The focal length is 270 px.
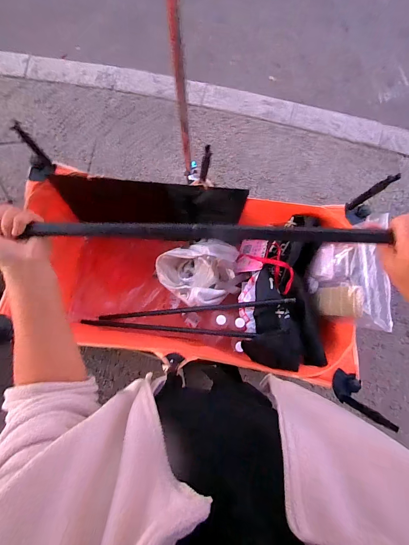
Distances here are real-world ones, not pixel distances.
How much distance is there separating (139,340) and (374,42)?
2.368 metres

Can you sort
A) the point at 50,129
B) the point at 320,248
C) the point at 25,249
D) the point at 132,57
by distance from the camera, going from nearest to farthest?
the point at 25,249
the point at 320,248
the point at 50,129
the point at 132,57

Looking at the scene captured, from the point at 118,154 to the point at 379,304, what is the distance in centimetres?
146.7

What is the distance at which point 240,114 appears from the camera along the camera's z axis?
1.596 m

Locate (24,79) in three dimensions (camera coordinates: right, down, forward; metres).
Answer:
(-1.064, -1.141, 1.620)

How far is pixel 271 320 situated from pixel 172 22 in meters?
0.776

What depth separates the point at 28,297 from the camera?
0.366 meters

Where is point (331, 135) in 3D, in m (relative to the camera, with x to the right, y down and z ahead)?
(0.727, -0.785, 1.571)

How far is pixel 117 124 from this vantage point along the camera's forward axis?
1602mm

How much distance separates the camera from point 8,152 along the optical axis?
59.22 inches

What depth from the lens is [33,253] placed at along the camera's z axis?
36.4cm

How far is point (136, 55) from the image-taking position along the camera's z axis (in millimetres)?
2099

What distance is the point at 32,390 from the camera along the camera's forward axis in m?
0.336

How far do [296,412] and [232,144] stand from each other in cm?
152.6

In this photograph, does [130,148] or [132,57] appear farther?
[132,57]

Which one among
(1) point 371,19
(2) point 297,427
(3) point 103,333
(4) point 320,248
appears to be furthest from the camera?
(1) point 371,19

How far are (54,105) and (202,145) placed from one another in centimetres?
87.7

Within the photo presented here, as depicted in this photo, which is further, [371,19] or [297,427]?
[371,19]

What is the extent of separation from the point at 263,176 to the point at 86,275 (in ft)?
3.453

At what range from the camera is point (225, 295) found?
102.7cm

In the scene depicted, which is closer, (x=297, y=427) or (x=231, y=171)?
(x=297, y=427)

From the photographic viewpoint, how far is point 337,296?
2.878 feet

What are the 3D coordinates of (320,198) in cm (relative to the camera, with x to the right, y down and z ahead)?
(64.3, -41.0, 151.9)
